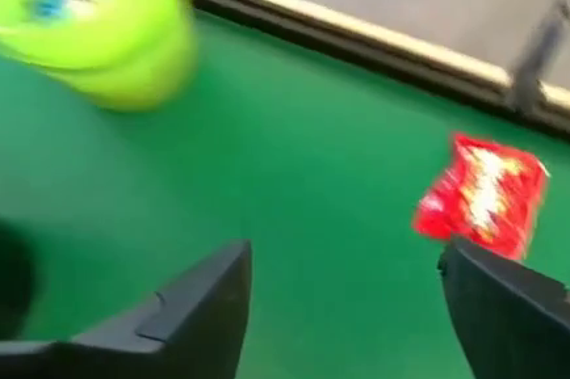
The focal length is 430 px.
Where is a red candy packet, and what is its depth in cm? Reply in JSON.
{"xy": [481, 201], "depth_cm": 29.4}
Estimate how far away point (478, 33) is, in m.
1.37
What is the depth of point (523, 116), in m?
0.31
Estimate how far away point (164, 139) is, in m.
0.33
